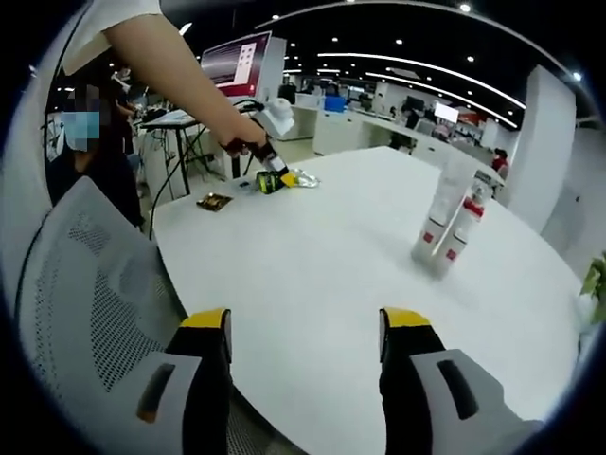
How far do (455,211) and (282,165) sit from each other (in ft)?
1.120

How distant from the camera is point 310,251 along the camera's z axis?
0.304 m

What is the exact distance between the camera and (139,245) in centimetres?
25.4

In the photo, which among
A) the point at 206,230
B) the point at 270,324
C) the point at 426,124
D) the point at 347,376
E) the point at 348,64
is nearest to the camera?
the point at 347,376

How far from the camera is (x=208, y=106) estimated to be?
0.890 ft

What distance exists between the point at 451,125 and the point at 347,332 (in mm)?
5606

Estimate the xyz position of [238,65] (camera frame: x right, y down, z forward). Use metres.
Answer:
(-0.207, -0.491, 0.454)

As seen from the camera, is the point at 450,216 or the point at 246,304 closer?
the point at 246,304

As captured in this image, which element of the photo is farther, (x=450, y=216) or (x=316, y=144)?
(x=316, y=144)

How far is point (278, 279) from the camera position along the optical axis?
0.255 metres

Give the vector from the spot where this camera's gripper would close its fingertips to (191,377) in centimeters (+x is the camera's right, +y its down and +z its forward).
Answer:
(-4.8, -0.5, -8.5)

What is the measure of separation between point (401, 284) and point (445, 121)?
17.616 ft

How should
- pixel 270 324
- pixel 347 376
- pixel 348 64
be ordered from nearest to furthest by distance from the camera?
pixel 347 376 → pixel 270 324 → pixel 348 64

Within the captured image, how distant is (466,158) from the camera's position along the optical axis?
0.216m

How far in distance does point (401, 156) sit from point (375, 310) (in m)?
0.912

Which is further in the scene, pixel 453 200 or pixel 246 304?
pixel 453 200

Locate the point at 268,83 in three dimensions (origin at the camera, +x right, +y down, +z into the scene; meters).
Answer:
(-0.823, -3.164, 3.683)

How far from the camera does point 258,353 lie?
6.76 inches

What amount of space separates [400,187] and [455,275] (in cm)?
34.7

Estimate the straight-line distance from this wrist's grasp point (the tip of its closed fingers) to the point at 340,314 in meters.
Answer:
0.111

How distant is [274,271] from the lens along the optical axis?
265 millimetres

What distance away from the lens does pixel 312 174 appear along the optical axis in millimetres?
544

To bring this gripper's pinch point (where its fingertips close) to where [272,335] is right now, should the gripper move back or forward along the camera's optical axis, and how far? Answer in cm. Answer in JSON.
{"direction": "forward", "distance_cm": 6.3}

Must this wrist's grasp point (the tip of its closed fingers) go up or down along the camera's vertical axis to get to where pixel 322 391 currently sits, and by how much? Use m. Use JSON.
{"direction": "down", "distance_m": 0.108}

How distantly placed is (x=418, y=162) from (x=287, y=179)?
0.789 metres

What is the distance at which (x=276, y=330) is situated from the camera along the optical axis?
19.7cm

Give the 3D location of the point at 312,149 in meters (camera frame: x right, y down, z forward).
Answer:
(0.140, -1.285, 3.297)
